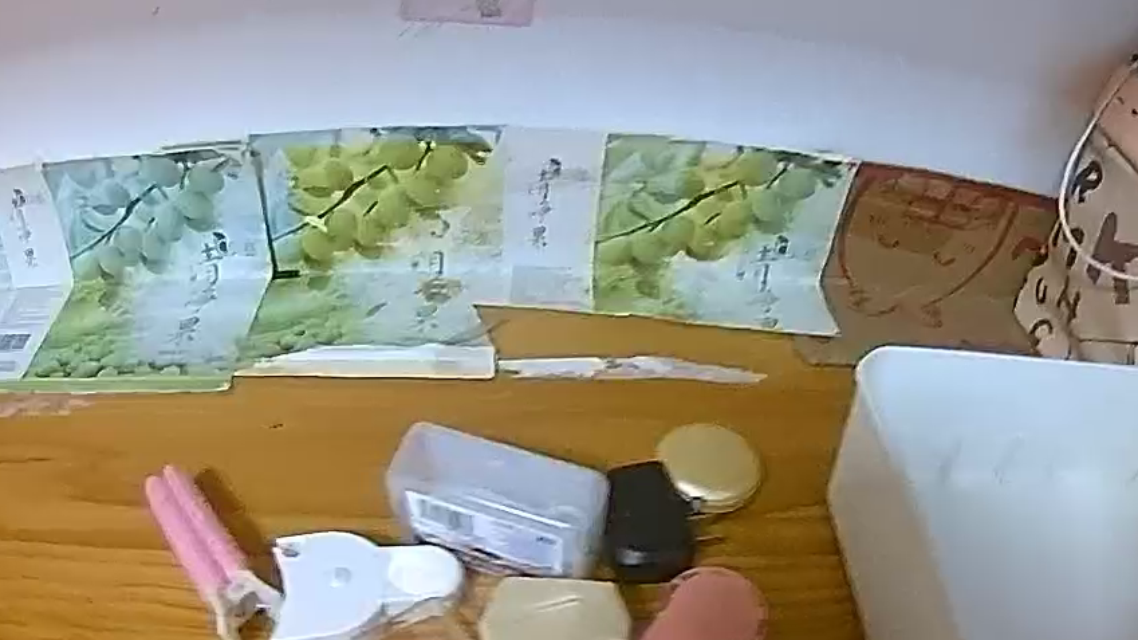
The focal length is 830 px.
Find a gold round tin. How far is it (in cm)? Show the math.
Pixel: (709, 467)
Opposite edges: (681, 426), (746, 505)
Span in pixels = √((746 − 681)² + (505 − 426)²) = 102 px
Real span ≈ 5.3 cm
Depth = focal length × real span ÷ span in pixels = 830 × 5.3 ÷ 102 = 43.1 cm
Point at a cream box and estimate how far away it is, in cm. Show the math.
Pixel: (555, 631)
Opposite edges: (476, 637), (630, 619)
Span in pixels = √((630 − 476)² + (637 − 619)²) = 155 px
Real span ≈ 6.2 cm
Depth = focal length × real span ÷ span in pixels = 830 × 6.2 ÷ 155 = 33.2 cm
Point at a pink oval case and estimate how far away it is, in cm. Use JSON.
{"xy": [700, 631], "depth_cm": 33.8}
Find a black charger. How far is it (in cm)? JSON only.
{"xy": [649, 523], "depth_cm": 36.2}
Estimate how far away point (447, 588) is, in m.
0.334
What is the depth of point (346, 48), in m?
0.383
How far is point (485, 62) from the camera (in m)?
0.405
